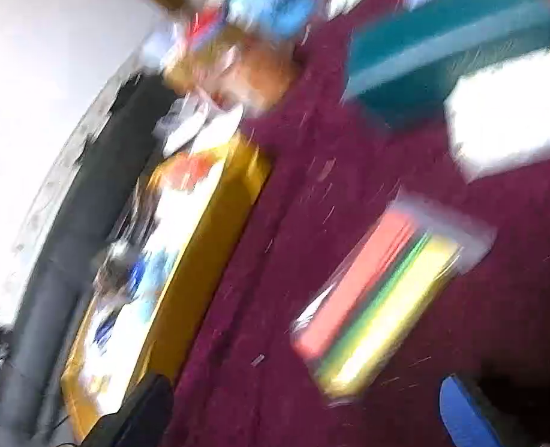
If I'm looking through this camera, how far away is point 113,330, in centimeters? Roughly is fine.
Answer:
35
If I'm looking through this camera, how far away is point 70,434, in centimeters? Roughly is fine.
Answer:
106
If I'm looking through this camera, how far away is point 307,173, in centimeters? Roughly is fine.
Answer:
29
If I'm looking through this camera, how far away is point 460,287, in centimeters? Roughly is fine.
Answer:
15
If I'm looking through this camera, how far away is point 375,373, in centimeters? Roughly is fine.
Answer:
16
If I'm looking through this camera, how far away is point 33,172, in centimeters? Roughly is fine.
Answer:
136
